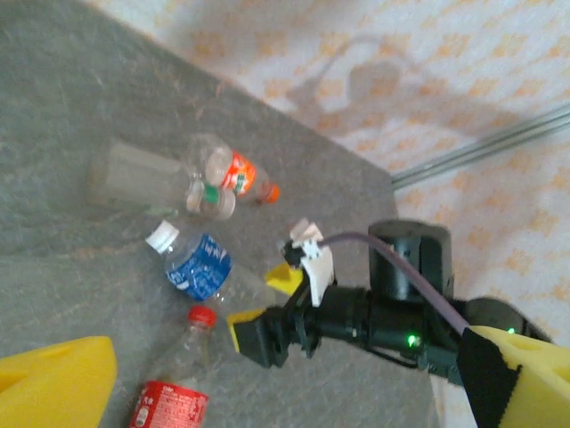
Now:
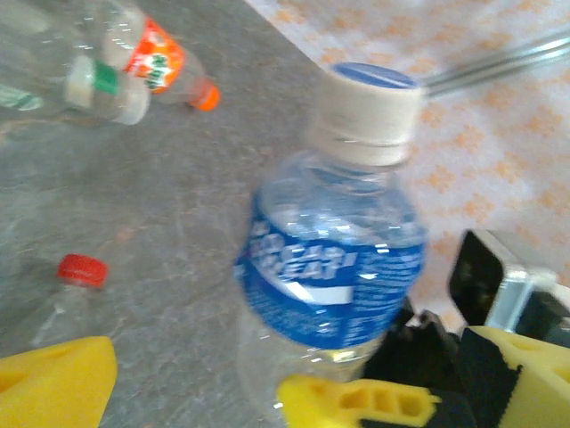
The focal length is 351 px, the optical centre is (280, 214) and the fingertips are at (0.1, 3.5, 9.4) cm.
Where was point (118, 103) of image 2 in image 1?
[218, 208]
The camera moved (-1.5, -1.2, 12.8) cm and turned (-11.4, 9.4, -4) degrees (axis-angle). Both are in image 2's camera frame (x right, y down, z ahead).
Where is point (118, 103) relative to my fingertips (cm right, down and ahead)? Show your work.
In image 1: (218, 208)
Lens distortion: small
Without the rotation = (218, 208) rotated by (11.4, -9.4, 4) degrees = (157, 128)
Shift in x = 157 − 118 = 39 px
Pixels from centre = 157 − 280 = -123 px
Depth = (focal length × move right − pixels from centre × move ahead) / shift = (351 × (-1.5) − (-123) × 12.8) / 39 = (-526.5 − (-1574.4)) / 39 = 1047.9 / 39 = 26.9 cm
Right of the camera = (x − centre x) × depth / focal length = (118 − 280) × 26.9 / 351 = -12.4 cm
Down from the camera = (y − centre y) × depth / focal length = (103 − 214) × 26.9 / 351 = -8.5 cm
Offset = (right, down, depth) − fingertips = (-12.4, -8.5, 26.9) − (0.1, 3.5, 9.4) = (-12.5, -12.0, 17.5) cm
Between the fingers? no
